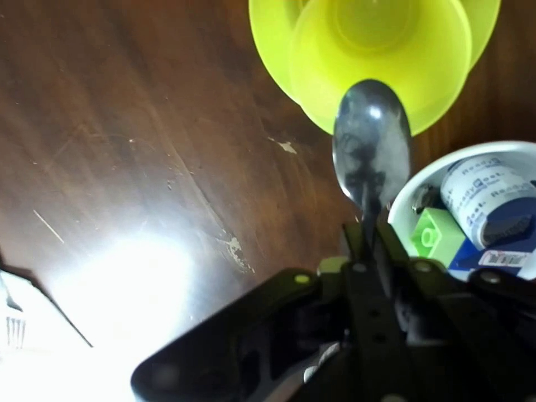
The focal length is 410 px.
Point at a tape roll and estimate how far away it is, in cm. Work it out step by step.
Pixel: (499, 204)
Endpoints: (469, 239), (519, 173)
Size in the image = √((519 − 469)² + (239 − 173)²) = 83 px
True size ≈ 5.2 cm
Distance from the camera = focal length × true size ÷ size in the image = 410 × 5.2 ÷ 83 = 25.7 cm
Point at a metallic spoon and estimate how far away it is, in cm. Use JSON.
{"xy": [372, 132], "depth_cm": 15.3}
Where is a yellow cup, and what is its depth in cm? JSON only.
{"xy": [389, 41], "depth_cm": 25.7}
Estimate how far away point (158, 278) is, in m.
0.440
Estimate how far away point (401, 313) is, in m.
0.129
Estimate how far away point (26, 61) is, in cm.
29.6
